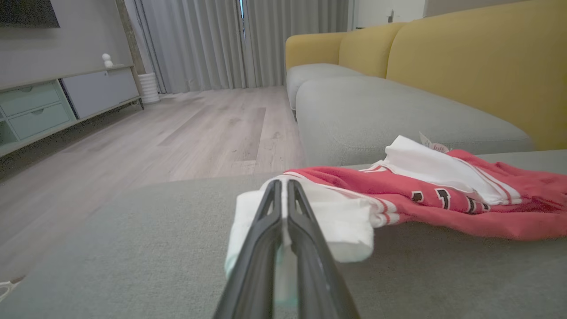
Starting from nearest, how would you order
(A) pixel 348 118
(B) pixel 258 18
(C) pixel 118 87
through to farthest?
1. (A) pixel 348 118
2. (C) pixel 118 87
3. (B) pixel 258 18

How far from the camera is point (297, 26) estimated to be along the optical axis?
10.098 feet

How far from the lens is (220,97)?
112.05 inches

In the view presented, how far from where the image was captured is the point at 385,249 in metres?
0.204

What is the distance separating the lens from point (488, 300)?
0.156 m

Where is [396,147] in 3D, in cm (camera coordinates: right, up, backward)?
(15.3, 3.0, -29.2)

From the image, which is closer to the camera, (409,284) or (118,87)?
(409,284)

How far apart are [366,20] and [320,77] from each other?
1564 millimetres

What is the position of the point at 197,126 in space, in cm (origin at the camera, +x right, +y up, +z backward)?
(-73.2, 37.0, -183.4)

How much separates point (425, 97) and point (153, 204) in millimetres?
917

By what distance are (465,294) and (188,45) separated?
385.0cm

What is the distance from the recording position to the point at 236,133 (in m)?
1.624

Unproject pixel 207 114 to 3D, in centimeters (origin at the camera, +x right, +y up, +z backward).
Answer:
(-74.8, 54.2, -212.4)

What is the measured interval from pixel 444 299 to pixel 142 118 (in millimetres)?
2616

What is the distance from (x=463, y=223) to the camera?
0.164 metres

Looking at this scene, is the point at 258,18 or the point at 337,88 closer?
the point at 337,88

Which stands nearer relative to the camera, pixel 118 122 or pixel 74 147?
pixel 74 147

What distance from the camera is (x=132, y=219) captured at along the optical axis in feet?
0.956

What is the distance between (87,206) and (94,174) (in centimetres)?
34.9

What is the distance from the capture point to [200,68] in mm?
3276

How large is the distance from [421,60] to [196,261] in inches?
51.94

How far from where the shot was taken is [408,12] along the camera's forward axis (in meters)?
1.621

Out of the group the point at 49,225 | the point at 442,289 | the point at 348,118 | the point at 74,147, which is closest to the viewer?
the point at 442,289
